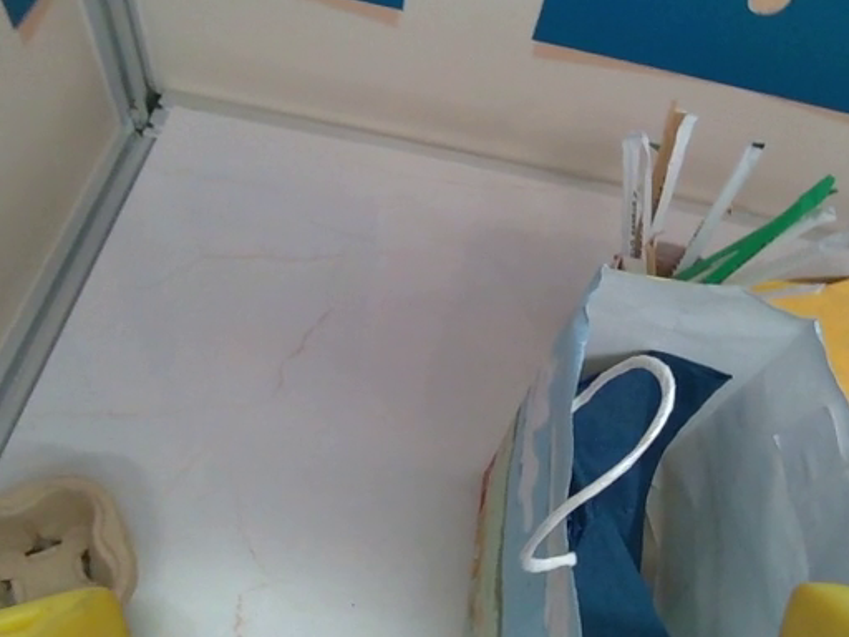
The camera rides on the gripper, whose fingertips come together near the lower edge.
Q1. How far would my fingertips travel in a straight line to get to the bag at (756,503)? Report lengths in cm.
A1. approximately 29.3 centimetres

